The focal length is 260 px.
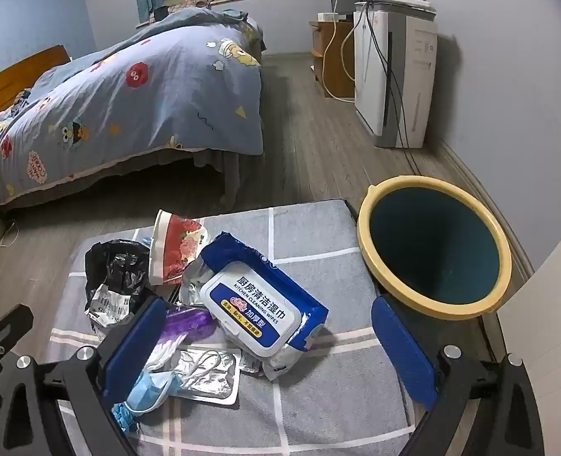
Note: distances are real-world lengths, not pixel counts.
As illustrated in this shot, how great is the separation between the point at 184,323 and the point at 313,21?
1729 millimetres

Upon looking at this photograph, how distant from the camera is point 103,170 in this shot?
747mm

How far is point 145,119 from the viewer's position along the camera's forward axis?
0.61 metres

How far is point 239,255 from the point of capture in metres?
0.26

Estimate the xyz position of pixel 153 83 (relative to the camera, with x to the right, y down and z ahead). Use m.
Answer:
(-0.342, -0.400, 0.557)

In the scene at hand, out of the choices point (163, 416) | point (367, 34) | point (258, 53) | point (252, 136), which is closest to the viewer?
point (163, 416)

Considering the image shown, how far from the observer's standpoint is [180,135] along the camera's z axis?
1.981 feet

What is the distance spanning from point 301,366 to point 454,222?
373 mm

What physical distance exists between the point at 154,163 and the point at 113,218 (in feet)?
0.95

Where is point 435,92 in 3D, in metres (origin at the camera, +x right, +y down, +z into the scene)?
(0.661, -0.569, 0.817)

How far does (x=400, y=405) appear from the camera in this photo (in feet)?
0.65

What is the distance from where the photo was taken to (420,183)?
39.5cm

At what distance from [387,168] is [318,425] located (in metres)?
0.87

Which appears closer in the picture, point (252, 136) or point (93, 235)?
point (252, 136)

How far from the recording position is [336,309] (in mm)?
291

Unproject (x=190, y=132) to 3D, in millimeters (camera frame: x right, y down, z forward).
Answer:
(-233, -249, 603)

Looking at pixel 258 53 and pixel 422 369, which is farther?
pixel 258 53

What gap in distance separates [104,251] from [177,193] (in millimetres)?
620

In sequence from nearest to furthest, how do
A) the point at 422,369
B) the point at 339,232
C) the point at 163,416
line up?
the point at 422,369 < the point at 163,416 < the point at 339,232

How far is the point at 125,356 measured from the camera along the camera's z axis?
0.07 meters

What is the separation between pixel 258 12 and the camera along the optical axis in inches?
85.61

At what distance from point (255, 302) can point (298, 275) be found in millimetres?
103

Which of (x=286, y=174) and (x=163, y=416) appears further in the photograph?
(x=286, y=174)
